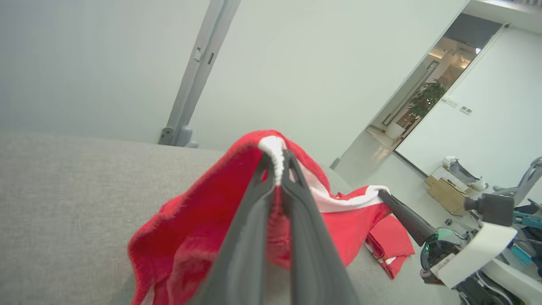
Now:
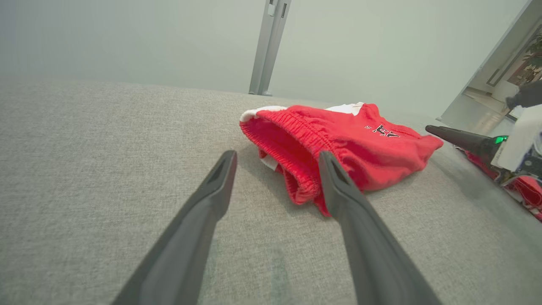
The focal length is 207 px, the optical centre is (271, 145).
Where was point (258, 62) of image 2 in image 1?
[180, 100]
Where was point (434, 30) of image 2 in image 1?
[337, 92]
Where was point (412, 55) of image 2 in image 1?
[320, 109]
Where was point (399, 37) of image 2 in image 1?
[310, 95]
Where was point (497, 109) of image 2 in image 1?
[387, 144]
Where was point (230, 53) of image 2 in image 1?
[150, 89]
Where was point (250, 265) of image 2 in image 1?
out of view
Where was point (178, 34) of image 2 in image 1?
[90, 64]
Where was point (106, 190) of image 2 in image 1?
out of view
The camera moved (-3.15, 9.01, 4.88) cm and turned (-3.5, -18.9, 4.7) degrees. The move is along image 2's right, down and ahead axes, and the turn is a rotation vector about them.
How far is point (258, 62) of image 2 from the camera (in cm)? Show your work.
In image 1: (180, 100)
Lens distortion: small
Corrected for the turn = (180, 100) rotated by (3.5, 18.9, -4.7) degrees = (249, 95)
Shift in y = 95 − 62 = 33 px
Pixels from centre = 95 − 145 = -50 px
Depth = (focal length × move down − pixels from centre × move ahead) / shift = (207 × 9.01 − (-50) × 4.88) / 33 = (1865.07 − (-244)) / 33 = 2109.07 / 33 = 63.9 cm
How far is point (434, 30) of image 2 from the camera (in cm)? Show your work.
In image 1: (337, 92)
Lens distortion: too large to triangulate
Depth ≈ 71.9 cm
